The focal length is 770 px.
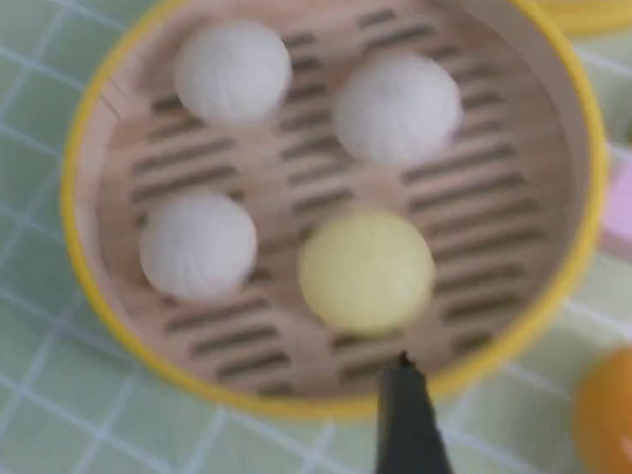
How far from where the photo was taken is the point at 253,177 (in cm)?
35.3

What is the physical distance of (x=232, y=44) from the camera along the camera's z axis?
0.334 meters

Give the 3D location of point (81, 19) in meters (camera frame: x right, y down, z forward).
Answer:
(-0.130, -0.121, 0.418)

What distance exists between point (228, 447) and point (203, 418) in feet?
0.059

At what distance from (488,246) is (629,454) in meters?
0.097

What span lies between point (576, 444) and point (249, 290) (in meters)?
0.150

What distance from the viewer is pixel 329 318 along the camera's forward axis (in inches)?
12.57

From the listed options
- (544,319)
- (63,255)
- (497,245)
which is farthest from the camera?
(63,255)

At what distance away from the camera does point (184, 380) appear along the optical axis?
30.4 centimetres

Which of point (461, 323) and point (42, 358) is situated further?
point (42, 358)

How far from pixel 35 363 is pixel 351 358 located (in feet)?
0.561

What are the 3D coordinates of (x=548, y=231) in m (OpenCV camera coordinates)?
(0.096, -0.002, 0.331)

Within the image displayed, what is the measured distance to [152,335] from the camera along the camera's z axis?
0.333 m

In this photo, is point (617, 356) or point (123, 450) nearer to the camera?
point (617, 356)

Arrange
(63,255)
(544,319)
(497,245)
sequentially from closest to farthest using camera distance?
(544,319) → (497,245) → (63,255)

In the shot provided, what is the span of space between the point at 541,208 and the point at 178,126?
16.7cm

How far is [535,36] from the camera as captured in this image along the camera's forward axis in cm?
32.6

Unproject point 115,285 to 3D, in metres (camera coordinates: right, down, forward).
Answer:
(-0.090, 0.022, 0.340)

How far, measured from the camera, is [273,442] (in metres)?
0.362

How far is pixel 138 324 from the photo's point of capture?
1.095 feet

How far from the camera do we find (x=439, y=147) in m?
0.341

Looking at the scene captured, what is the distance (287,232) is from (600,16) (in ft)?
0.579

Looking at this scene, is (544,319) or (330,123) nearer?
(544,319)
